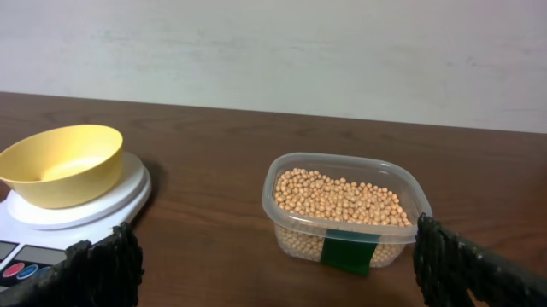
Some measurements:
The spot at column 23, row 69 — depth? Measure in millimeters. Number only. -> 642
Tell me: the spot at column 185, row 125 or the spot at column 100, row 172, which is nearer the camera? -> spot at column 100, row 172
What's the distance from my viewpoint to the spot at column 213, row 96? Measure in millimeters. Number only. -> 622
